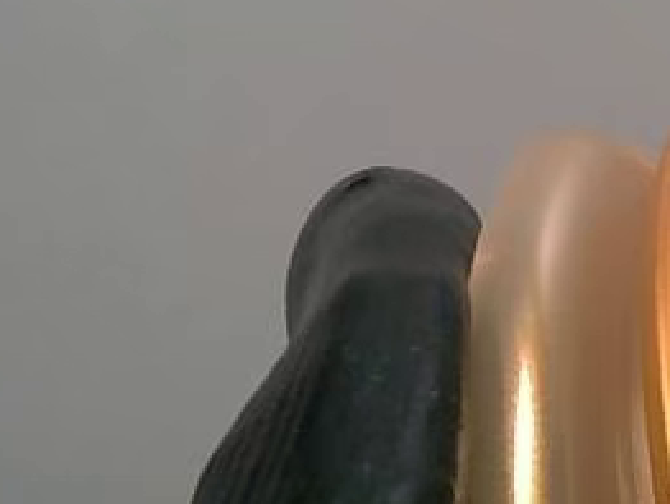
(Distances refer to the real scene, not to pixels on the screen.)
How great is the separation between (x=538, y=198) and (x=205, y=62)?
0.942 ft

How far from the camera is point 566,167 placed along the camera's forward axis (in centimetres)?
8.8

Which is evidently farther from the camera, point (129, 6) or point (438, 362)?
point (129, 6)

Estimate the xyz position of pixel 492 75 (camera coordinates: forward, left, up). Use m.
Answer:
(0.296, -0.046, 0.051)

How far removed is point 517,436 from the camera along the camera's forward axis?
0.226 ft

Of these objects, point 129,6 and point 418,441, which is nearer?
point 418,441

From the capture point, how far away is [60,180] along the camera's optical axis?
0.414 m

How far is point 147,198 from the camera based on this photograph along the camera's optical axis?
0.389m

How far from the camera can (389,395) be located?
6.3 centimetres

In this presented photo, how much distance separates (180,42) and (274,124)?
0.156 feet

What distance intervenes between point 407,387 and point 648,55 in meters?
0.226

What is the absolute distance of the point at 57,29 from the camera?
1.307 ft

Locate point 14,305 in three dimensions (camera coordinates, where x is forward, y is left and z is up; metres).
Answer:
(0.445, 0.125, -0.021)

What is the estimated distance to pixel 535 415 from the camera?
69 millimetres

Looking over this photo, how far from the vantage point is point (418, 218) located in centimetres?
8.4

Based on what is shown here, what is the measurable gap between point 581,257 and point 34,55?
36.2 cm

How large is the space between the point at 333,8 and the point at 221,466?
0.896 feet

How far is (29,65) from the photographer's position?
0.411 metres

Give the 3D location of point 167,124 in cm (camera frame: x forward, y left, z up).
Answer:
(37.6, 5.7, 4.5)

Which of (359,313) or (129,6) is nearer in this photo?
(359,313)

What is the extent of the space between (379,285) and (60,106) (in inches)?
13.95
